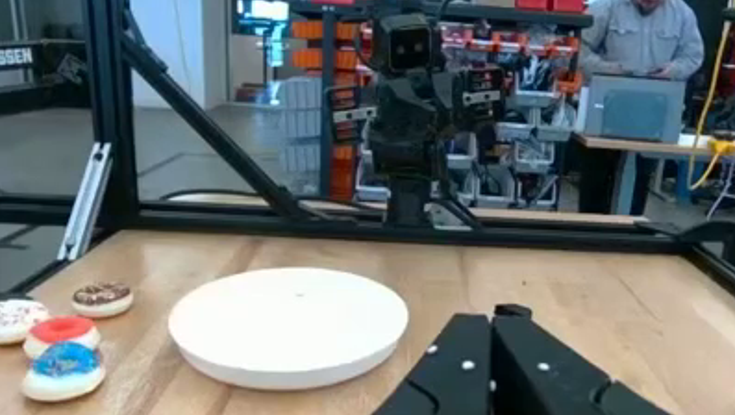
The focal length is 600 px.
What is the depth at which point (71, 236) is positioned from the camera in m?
0.674

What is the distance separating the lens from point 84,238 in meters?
0.681

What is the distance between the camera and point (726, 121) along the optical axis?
2.520 metres

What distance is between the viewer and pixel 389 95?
58.6cm

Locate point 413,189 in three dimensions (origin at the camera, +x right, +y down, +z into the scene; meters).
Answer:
(0.060, -0.022, 0.752)

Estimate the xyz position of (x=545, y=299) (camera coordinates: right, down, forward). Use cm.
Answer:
(18.2, 9.4, 59.3)

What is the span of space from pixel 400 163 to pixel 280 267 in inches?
7.83

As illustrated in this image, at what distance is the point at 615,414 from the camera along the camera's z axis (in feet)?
0.205

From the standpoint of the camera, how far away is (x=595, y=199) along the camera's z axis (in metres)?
2.381

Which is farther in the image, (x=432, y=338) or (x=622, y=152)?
(x=622, y=152)

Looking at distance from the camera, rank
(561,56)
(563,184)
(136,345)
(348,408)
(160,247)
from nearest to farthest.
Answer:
(348,408) → (136,345) → (160,247) → (561,56) → (563,184)

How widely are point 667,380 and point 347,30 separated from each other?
2.242 meters

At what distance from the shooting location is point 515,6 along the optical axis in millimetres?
2150

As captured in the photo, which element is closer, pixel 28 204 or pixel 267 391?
pixel 267 391

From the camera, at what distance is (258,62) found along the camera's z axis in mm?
4903

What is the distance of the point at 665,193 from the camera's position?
3.066 meters

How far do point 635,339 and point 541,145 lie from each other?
177.3cm

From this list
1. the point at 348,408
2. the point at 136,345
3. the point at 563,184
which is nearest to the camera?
the point at 348,408

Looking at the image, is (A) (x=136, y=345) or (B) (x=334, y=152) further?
(B) (x=334, y=152)

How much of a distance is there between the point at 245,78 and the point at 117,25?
14.468ft

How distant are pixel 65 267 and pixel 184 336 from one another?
24.4 centimetres

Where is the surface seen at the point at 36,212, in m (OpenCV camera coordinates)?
(-0.412, 0.007, 0.791)

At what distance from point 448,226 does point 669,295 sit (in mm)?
273
